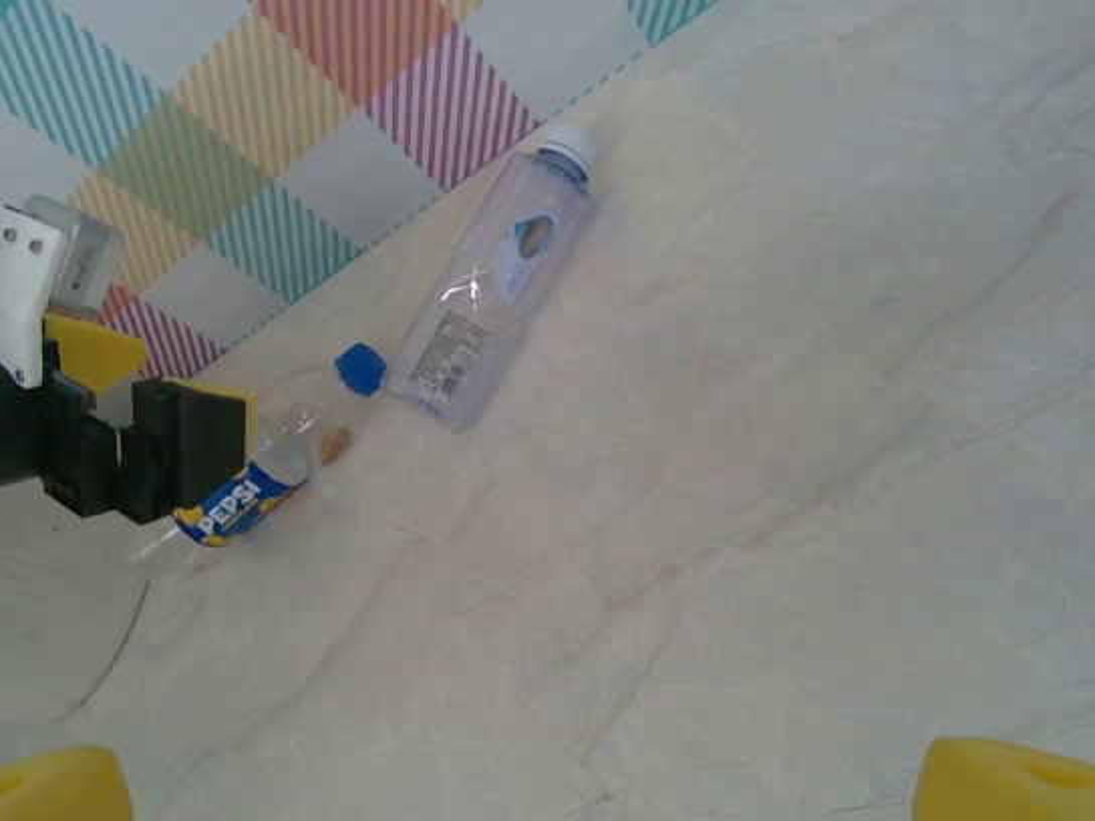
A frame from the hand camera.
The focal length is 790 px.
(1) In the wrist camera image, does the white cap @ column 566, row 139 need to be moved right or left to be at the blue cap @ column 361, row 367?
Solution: left
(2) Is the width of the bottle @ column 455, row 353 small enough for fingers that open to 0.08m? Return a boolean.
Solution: true
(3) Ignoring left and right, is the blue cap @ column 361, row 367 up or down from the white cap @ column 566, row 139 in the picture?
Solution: down
